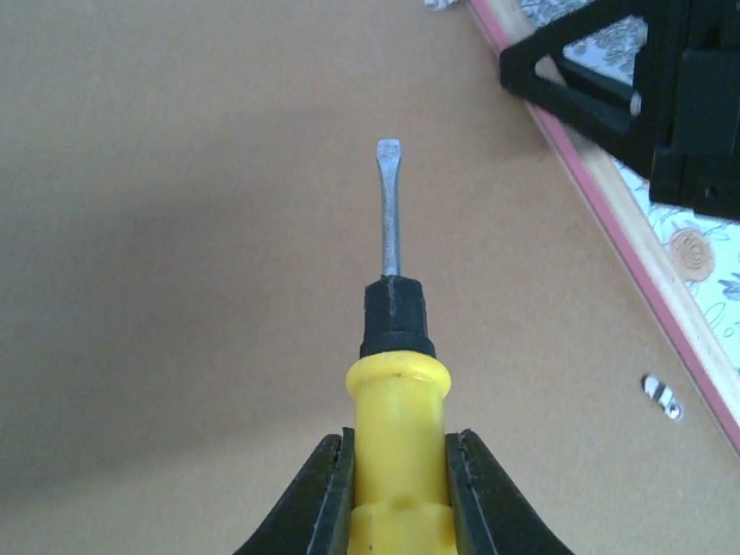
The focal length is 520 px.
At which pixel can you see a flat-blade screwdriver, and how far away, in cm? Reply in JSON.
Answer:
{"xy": [395, 383], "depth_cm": 8.8}

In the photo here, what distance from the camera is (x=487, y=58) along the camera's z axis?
0.218m

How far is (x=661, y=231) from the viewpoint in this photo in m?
0.236

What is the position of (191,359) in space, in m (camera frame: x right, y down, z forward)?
(-0.056, 0.026, 0.166)

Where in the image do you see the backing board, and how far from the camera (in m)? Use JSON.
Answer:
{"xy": [120, 227], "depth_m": 0.167}

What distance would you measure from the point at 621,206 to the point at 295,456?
0.164 metres

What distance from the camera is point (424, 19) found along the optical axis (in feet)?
0.698

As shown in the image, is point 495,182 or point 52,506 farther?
point 495,182

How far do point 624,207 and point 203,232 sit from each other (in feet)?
0.556

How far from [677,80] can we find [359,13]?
0.121 m

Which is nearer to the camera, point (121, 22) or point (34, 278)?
point (34, 278)

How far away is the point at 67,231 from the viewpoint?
6.42 inches

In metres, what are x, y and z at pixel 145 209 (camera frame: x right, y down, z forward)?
(-0.073, -0.022, 0.170)

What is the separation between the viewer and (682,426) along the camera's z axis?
21.2cm

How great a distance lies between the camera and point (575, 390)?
200mm

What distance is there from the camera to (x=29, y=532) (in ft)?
0.480

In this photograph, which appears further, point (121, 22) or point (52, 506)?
point (121, 22)

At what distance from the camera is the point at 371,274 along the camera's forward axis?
18.6 centimetres

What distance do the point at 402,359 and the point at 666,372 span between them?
176 millimetres
